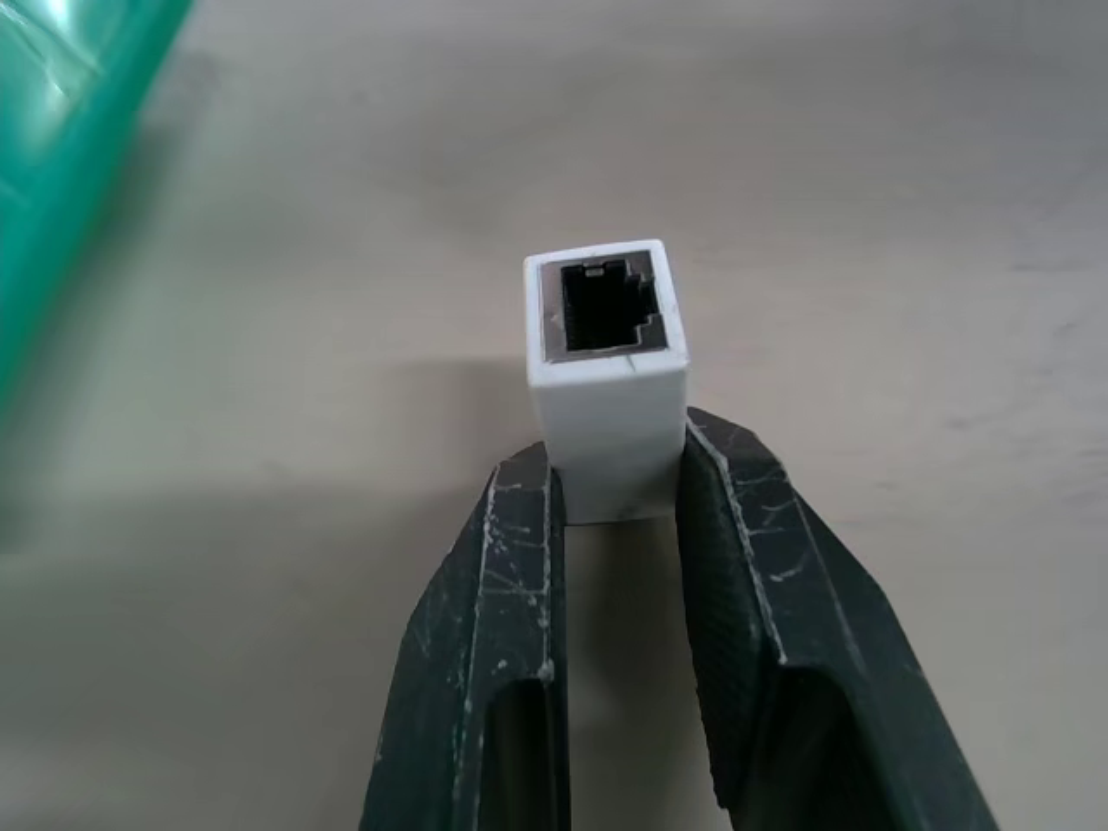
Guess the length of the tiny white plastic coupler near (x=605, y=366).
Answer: about 3.8cm
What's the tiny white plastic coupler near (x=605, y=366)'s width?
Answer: about 1.7cm
